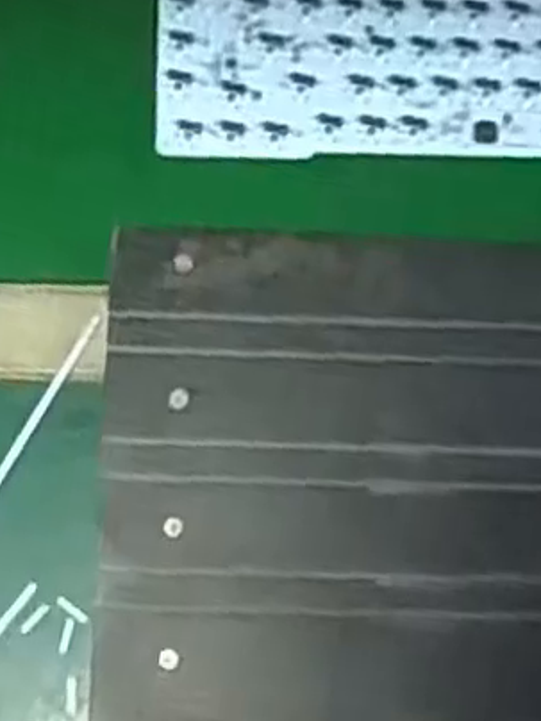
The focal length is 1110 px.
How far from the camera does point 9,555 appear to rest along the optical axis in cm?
45.5

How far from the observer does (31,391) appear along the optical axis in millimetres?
474

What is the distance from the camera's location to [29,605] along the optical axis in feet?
1.470

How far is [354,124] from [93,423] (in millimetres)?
180

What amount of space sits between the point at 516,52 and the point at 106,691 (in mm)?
337

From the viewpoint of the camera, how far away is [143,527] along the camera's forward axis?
44.2 centimetres

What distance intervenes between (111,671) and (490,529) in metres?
0.161

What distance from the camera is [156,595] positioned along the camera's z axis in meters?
0.437

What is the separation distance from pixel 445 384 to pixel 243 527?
0.340 ft

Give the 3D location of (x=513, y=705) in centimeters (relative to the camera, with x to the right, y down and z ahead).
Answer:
(9.5, 13.4, 41.9)

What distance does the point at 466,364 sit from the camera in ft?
1.537

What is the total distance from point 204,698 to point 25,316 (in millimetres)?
177

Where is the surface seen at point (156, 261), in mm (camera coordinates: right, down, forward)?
(-47, -40, 477)

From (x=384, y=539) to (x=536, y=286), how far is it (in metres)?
0.127

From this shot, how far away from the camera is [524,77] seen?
529 mm

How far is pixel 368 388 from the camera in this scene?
0.466 meters

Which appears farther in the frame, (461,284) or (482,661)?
(461,284)

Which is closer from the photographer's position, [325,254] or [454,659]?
[454,659]

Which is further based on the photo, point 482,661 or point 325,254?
point 325,254

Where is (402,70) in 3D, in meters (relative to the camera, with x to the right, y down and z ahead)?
(0.060, -0.129, 0.530)

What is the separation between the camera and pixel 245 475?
1.483 ft
